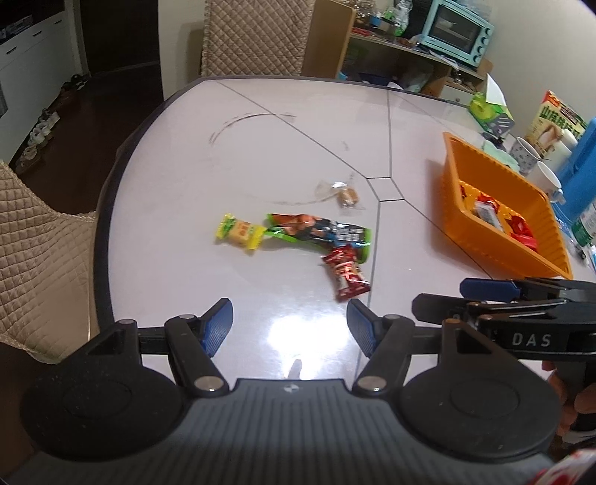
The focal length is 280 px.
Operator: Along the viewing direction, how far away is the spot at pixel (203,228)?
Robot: The camera is 11.5 in from the spot at pixel (203,228).
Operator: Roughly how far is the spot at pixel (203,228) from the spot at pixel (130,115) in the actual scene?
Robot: Somewhere around 72.3 in.
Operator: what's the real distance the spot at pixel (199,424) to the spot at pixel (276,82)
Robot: It comes to 24.1 in.
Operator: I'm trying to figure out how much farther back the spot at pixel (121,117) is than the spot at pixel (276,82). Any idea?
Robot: About 40.2 in.
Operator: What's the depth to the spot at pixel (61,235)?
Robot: Somewhere near 22.9 in.
